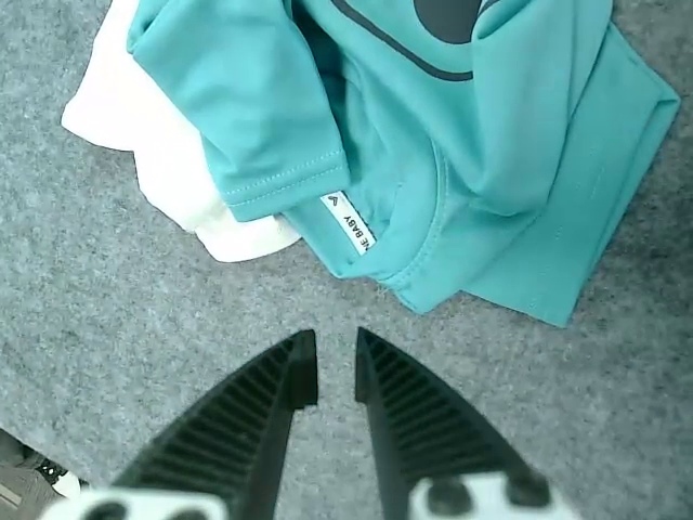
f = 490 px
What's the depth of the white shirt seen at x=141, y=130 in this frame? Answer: The camera is 9.0 in from the white shirt seen at x=141, y=130.
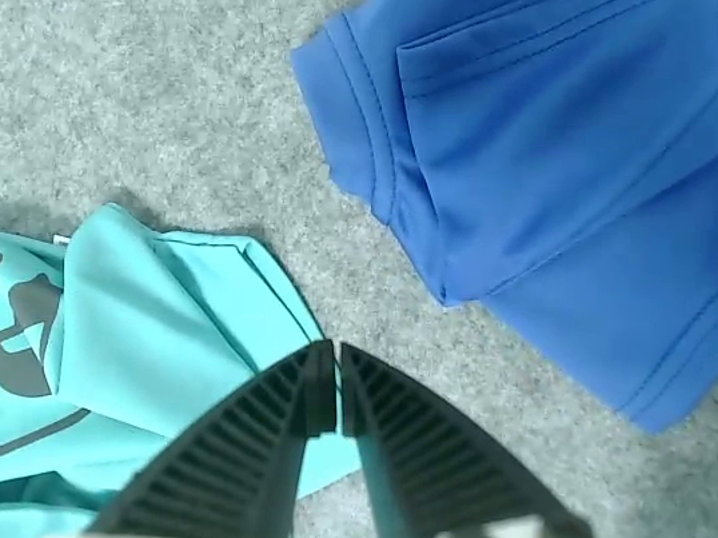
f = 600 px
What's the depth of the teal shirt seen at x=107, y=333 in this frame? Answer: The camera is 9.3 in from the teal shirt seen at x=107, y=333.
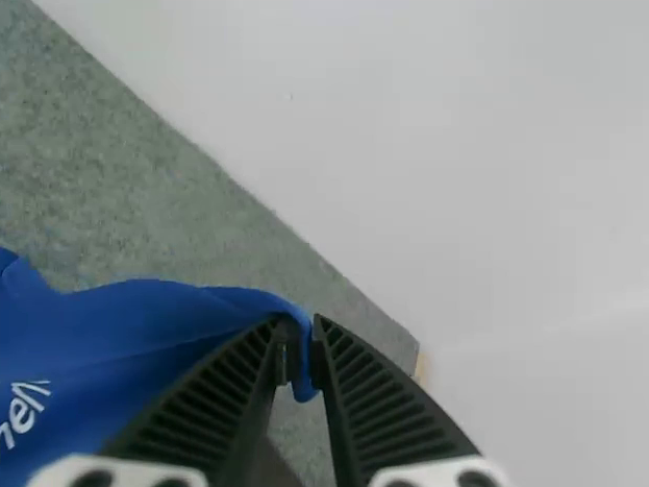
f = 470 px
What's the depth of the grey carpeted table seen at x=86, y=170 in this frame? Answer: The camera is 15.8 in from the grey carpeted table seen at x=86, y=170.
